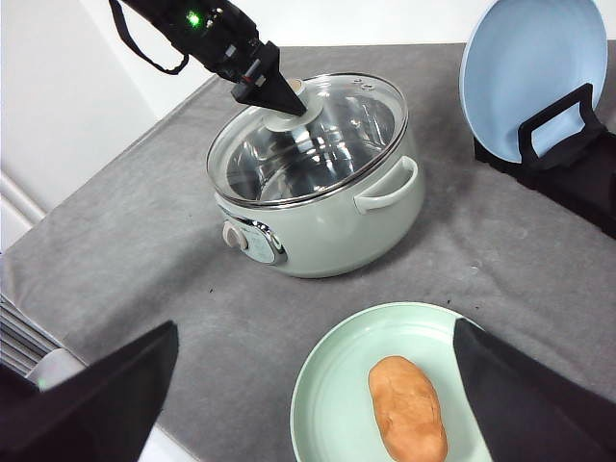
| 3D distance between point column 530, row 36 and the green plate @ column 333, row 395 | 44.9 cm |
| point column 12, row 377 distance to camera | 52.1 cm |
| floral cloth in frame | False |
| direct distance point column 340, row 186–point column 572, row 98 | 29.8 cm |
